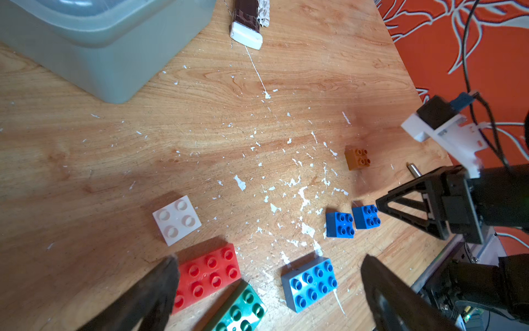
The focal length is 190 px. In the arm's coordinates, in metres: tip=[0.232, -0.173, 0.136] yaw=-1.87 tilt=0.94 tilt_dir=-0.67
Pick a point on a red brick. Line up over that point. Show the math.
Red brick: pixel (207, 277)
Going straight down, the gripper lands at: (220, 252)
Error right in the picture ≈ -0.010 m
Error up in the picture ≈ -0.019 m
Picture right, in the arm's axes = (cos(yaw), sin(yaw)) = (cos(-1.87), sin(-1.87)) = (-0.295, -0.956)
Picture up, in the arm's axes = (-sin(yaw), cos(yaw)) = (0.956, -0.295)
Move = error right * picture right + error up * picture up = -0.010 * (-0.295, -0.956) + (-0.019) * (0.956, -0.295) = (-0.015, 0.015) m
Goal = tip + move = (0.232, -0.173) + (-0.015, 0.015) = (0.217, -0.158) m
Distance to move = sqrt((-0.015)^2 + 0.015^2) = 0.021 m
Lined up already (within 0.02 m)? 0.021 >= 0.02, so no
